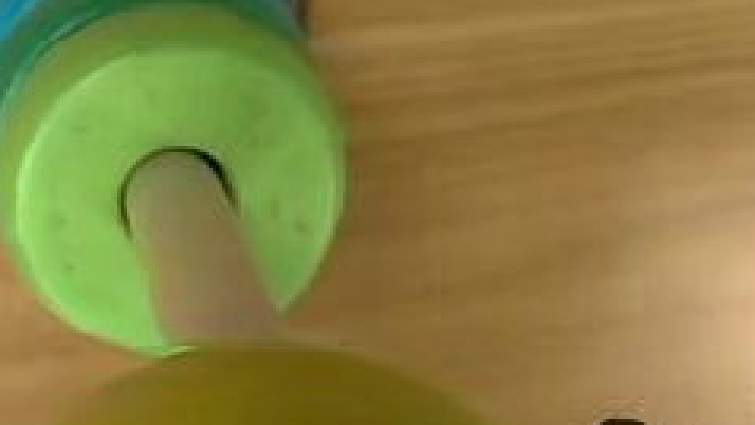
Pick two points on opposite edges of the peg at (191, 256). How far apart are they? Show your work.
Actual size ≈ 1.4 cm
Edges: (149, 274), (246, 234)
Apparent size = sqrt((246 - 149)^2 + (274 - 234)^2) = 105 px
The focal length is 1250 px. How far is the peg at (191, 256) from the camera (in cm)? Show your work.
Depth = focal length * actual size / apparent size = 1250 * 1.4 / 105 = 16.7 cm
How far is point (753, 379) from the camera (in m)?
0.36
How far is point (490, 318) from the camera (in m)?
0.34
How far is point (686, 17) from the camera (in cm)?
32.5
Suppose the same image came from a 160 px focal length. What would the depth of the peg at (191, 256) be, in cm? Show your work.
Depth = focal length * actual size / apparent size = 160 * 1.4 / 105 = 2.1 cm
